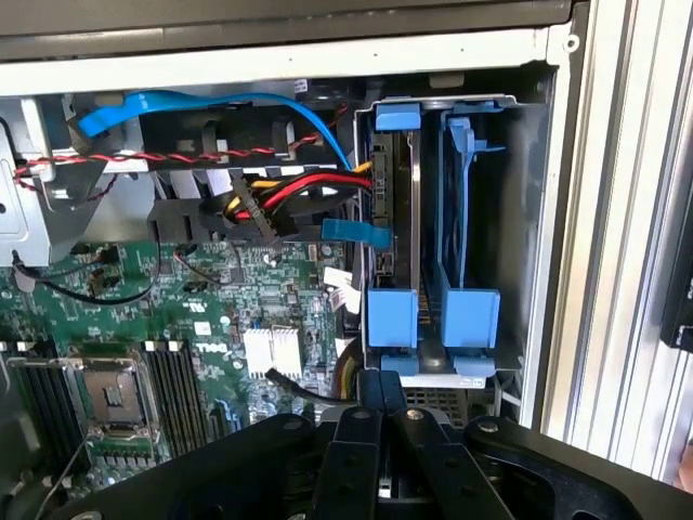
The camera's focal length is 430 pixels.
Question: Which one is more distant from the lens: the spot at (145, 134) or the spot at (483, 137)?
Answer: the spot at (145, 134)

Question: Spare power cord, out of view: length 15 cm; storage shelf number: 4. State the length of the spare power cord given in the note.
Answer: 15 cm

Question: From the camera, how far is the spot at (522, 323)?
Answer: 7.1 inches

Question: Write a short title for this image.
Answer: Gripper Inside an Open Desktop Computer

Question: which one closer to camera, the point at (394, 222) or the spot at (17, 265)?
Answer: the point at (394, 222)

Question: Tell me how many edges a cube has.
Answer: 12 edges

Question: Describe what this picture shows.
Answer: A black gripper reaches into an open computer with a green circuit board, bundled cables and blue plastic drive holders.

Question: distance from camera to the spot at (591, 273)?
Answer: 13.0 inches

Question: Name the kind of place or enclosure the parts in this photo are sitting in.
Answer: an open computer case

